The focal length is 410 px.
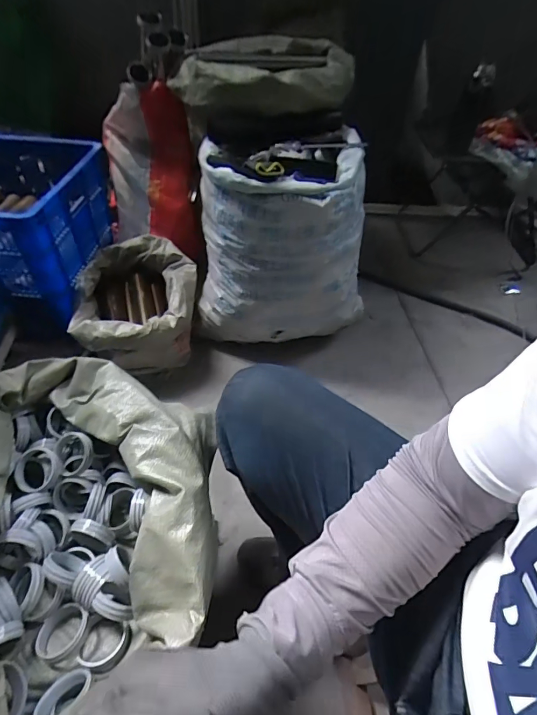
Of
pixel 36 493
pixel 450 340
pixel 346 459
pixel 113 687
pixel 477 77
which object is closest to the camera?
pixel 113 687

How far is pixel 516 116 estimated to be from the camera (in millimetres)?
1216

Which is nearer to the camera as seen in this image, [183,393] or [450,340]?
[183,393]

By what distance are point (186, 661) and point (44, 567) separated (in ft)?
1.01

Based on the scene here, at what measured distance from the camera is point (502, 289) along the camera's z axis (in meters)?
1.40

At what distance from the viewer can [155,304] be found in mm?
1227

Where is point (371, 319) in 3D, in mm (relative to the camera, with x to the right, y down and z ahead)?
(320, -119, 1285)

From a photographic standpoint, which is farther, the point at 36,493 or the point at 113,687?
the point at 36,493

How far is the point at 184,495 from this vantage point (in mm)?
486

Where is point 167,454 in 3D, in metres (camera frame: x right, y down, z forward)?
(-0.129, 0.124, 0.524)

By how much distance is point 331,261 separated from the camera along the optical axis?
1.00 meters

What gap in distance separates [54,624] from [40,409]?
289 mm

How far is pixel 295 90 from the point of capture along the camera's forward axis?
1.00 meters

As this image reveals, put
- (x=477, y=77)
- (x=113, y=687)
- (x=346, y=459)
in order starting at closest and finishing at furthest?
(x=113, y=687)
(x=346, y=459)
(x=477, y=77)

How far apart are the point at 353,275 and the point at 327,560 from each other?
2.758 ft

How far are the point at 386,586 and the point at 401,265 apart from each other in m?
1.25

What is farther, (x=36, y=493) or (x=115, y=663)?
(x=36, y=493)

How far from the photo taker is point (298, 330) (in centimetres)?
114.3

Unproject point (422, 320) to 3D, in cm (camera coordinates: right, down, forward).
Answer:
(50.1, -12.0, 133.6)

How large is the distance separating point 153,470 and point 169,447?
0.04 meters

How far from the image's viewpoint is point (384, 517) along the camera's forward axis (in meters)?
0.36

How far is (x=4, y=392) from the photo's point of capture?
57.0 cm

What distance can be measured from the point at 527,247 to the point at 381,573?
163.3 cm
